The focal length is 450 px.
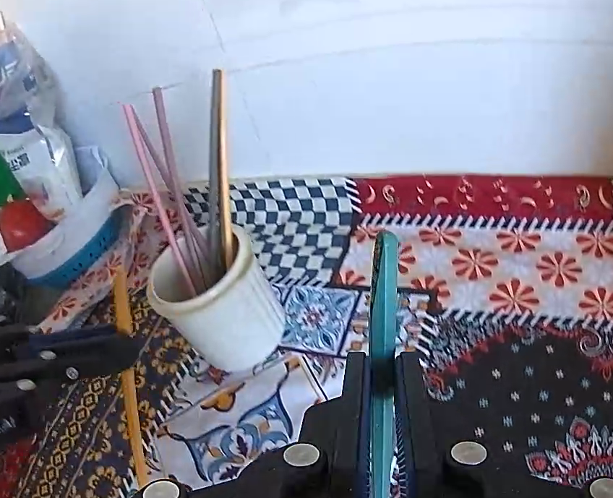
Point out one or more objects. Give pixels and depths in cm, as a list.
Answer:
- patterned cloth (532, 286): 32.3 cm
- blue basket (69, 250): 47.7 cm
- teal chopstick (383, 301): 13.0 cm
- cup (217, 301): 30.5 cm

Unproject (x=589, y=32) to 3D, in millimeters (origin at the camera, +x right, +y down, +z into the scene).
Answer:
(196, -160, 245)

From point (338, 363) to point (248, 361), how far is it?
75 millimetres

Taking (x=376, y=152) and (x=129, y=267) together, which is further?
(x=129, y=267)

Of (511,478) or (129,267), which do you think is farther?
(129,267)

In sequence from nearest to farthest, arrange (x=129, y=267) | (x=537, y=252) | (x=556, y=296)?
(x=556, y=296), (x=537, y=252), (x=129, y=267)

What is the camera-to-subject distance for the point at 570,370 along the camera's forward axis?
264mm

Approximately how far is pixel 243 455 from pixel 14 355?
0.655ft

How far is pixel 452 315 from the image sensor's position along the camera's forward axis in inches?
13.11

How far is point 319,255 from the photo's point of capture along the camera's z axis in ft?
1.40

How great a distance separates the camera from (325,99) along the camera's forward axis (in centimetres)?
38.5

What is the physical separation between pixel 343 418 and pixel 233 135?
1.342ft

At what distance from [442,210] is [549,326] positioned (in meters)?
0.15

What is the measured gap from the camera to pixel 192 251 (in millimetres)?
355

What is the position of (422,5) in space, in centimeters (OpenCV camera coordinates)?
(8.0, -18.3, 29.0)

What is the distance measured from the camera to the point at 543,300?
0.31 meters

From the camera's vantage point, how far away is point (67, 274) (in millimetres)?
506

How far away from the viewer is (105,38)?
42.1 cm
